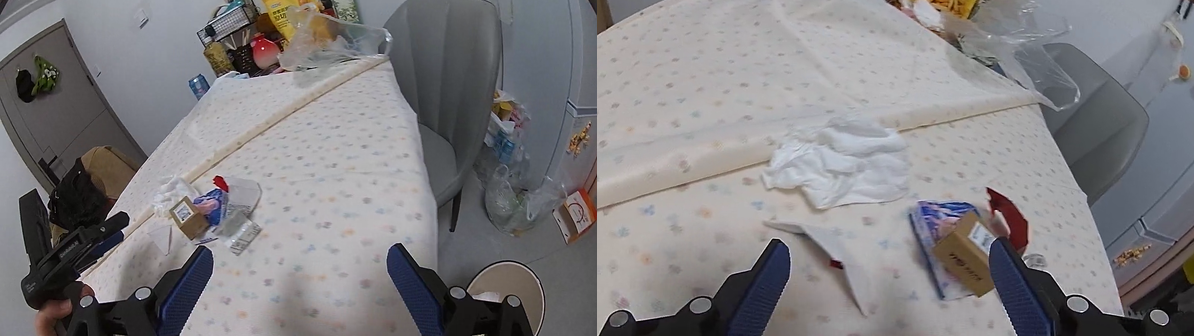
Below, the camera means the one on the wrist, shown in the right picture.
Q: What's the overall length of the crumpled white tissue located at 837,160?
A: 0.099 m
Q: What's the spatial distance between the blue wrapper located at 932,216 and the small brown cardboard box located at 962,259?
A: 0.049 m
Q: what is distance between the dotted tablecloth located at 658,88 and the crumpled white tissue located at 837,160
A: 0.179 m
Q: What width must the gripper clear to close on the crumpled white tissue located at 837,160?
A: 0.061 m
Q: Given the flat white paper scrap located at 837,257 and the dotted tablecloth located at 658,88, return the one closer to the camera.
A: the flat white paper scrap
